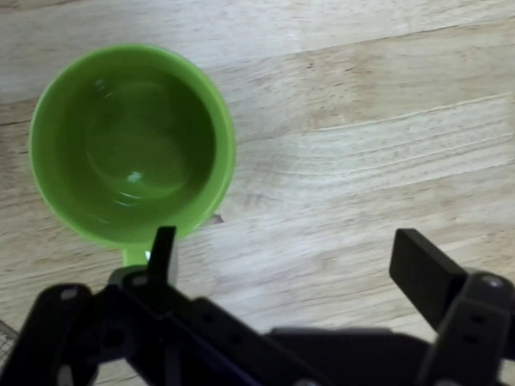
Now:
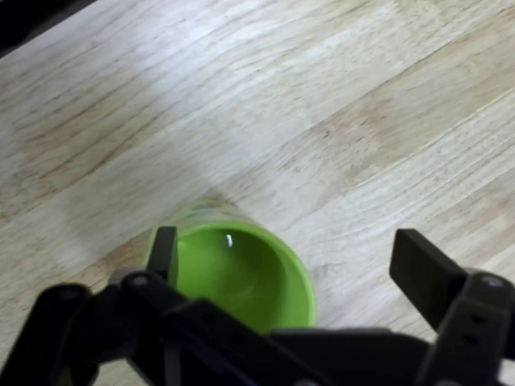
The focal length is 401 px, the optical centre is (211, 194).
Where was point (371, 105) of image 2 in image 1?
[362, 55]
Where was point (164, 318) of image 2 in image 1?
on the gripper
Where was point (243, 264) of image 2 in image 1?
[182, 160]
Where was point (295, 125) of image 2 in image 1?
[283, 44]
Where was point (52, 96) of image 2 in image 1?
out of view
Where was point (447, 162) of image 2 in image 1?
[410, 142]
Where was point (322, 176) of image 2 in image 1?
[290, 106]
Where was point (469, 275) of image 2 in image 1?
on the gripper
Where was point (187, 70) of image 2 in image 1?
out of view
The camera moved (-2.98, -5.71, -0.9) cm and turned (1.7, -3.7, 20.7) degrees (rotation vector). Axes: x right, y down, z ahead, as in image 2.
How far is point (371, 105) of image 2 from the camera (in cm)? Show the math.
Match in image 1: (362, 55)
Lens distortion: small
With the camera's turn undone = (362, 55) rotated by (-1.7, 3.7, -20.7) degrees = (332, 16)
Parallax in y = 16 - 105 = -89 px
Pixels from centre = 16 - 194 = -178 px
Depth = (focal length * move down - pixels from centre * move ahead) / parallax = (401 * (-5.71) - (-178) * (-0.9)) / (-89) = (-2289.71 - 160.2) / (-89) = -2449.91 / (-89) = 27.5 cm
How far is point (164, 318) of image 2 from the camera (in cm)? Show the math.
Match in image 1: it moves with the camera, so can't triangulate
Depth by eye: about 9.5 cm
